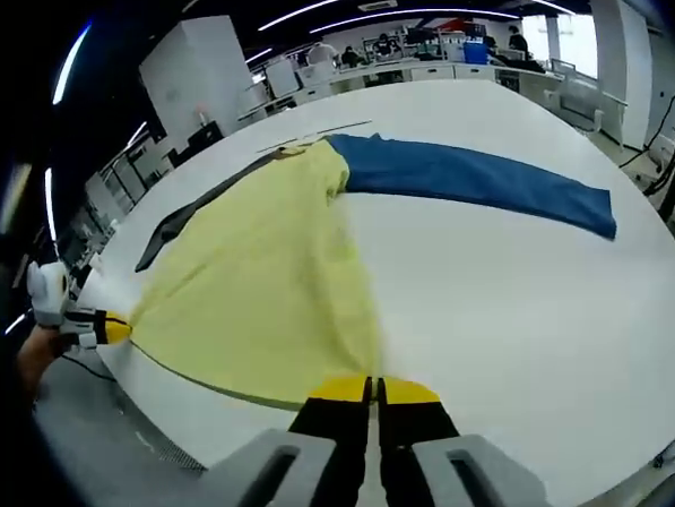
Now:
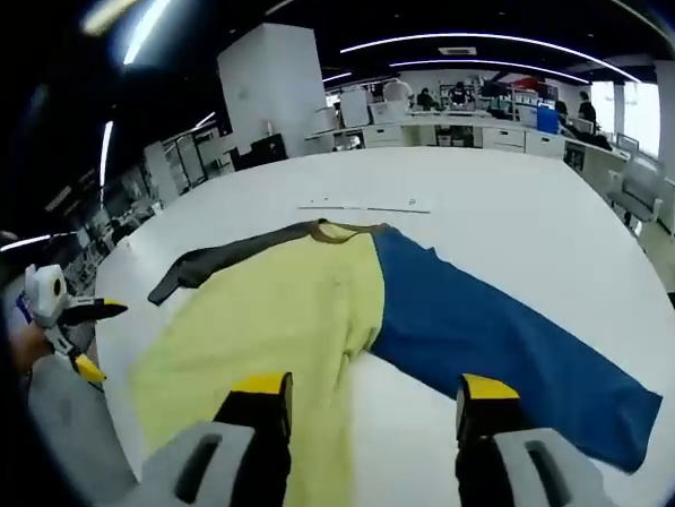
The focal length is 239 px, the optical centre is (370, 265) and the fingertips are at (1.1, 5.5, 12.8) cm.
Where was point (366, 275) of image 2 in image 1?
[329, 157]
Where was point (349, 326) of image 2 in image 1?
[325, 179]
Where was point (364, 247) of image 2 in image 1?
[321, 146]
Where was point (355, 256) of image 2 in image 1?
[316, 152]
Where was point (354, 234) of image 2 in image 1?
[311, 145]
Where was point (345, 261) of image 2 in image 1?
[309, 158]
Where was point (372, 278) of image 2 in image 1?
[334, 157]
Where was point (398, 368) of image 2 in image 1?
[372, 192]
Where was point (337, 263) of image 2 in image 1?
[302, 161]
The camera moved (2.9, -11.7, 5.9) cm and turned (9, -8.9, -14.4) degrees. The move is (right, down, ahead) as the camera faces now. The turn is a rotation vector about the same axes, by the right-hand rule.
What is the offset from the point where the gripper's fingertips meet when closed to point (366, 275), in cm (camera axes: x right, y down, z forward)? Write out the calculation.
Same point in image 1: (329, 157)
Lens distortion: too large to triangulate
Estimated depth ≈ 27.2 cm
Right of the camera = (x - centre x) * depth / focal length = (366 - 370) * 27.2 / 239 = -0.5 cm
Down from the camera = (y - centre y) * depth / focal length = (275 - 265) * 27.2 / 239 = 1.1 cm
From the fingertips = (right, down, depth) - fingertips = (-0.5, 1.1, 27.2) - (1.1, 5.5, 12.8) = (-1.6, -4.4, 14.4) cm
Between the fingers? no
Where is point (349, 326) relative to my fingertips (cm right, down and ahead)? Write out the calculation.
Same point in image 1: (325, 179)
Lens distortion: too large to triangulate
Estimated depth ≈ 21.4 cm
Right of the camera = (x - centre x) * depth / focal length = (349 - 370) * 21.4 / 239 = -1.9 cm
Down from the camera = (y - centre y) * depth / focal length = (326 - 265) * 21.4 / 239 = 5.5 cm
From the fingertips = (right, down, depth) - fingertips = (-1.9, 5.5, 21.4) - (1.1, 5.5, 12.8) = (-3.0, 0.0, 8.6) cm
Between the fingers? no
